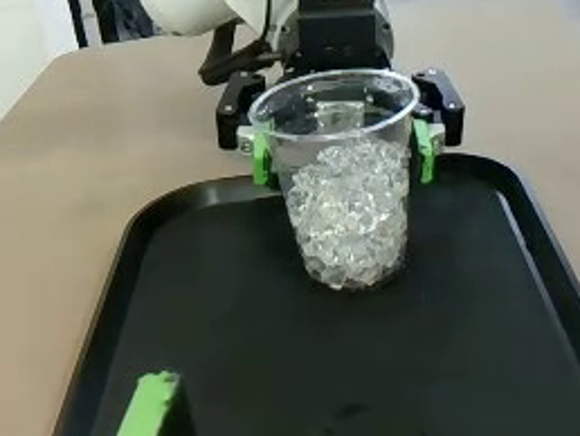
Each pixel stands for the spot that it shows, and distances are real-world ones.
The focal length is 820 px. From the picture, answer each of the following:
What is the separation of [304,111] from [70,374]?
18.9 centimetres

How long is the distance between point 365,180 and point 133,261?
0.172 m

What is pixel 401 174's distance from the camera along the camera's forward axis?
0.418 m

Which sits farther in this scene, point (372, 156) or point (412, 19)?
point (412, 19)

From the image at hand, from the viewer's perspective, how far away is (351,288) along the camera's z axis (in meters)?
0.441

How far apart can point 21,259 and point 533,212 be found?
13.17 inches

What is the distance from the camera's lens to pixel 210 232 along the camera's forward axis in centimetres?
52.0

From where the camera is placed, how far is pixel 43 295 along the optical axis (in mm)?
492

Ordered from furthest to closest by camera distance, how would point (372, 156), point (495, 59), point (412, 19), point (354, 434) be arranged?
point (412, 19) → point (495, 59) → point (372, 156) → point (354, 434)

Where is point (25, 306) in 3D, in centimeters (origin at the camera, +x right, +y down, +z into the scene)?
(-16.2, 5.7, 48.6)

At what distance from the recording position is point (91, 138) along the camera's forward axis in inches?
28.35

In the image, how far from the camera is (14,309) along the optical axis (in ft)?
1.594

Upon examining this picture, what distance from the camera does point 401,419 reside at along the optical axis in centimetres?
35.3

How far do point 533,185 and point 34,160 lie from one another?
0.423m

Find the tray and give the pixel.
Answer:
(210, 410)

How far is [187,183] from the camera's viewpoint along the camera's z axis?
0.604 meters

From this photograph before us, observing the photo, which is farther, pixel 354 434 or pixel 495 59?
pixel 495 59

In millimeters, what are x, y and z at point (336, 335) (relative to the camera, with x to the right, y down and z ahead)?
(23, 60, 410)

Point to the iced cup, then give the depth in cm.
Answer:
[347,196], 40.6 cm
